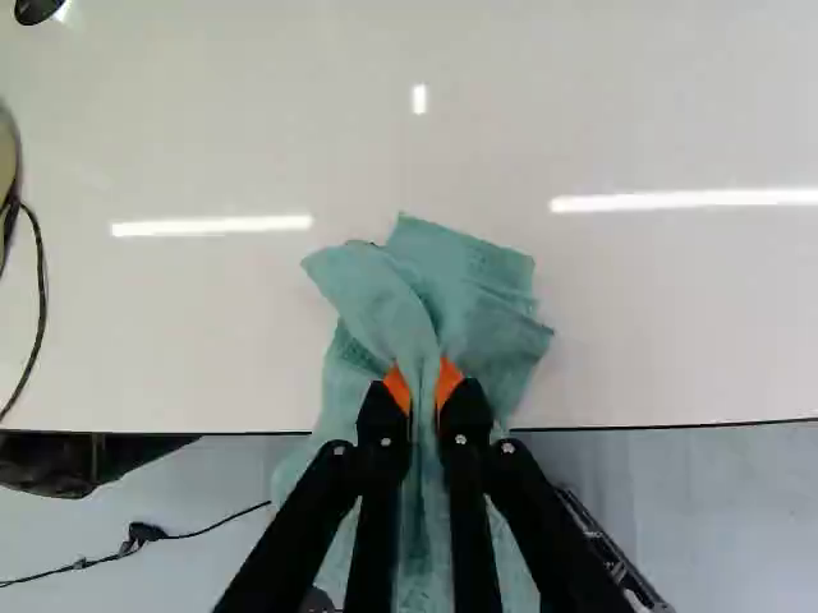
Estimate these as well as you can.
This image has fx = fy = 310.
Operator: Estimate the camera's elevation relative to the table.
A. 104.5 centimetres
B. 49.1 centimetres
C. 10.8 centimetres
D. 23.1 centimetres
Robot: D
